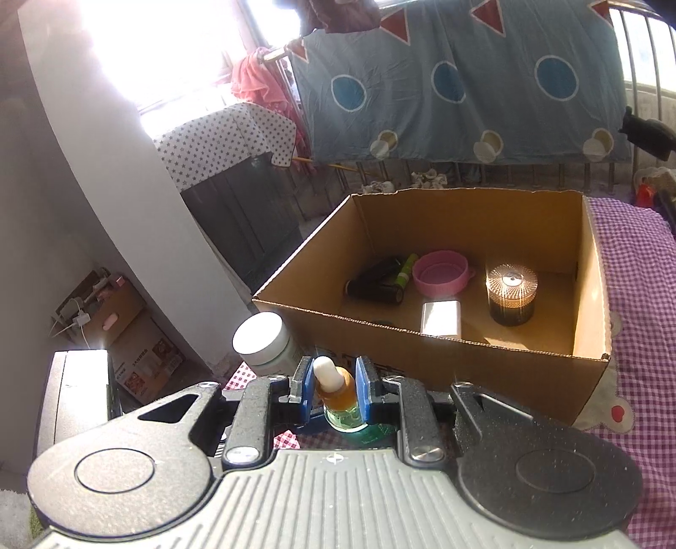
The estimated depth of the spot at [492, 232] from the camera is 13.2 inches.
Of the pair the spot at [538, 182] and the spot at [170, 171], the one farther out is the spot at [538, 182].
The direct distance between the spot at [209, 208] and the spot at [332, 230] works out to 33.4 inches.
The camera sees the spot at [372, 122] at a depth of 57.7 inches.
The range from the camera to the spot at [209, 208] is 41.8 inches.
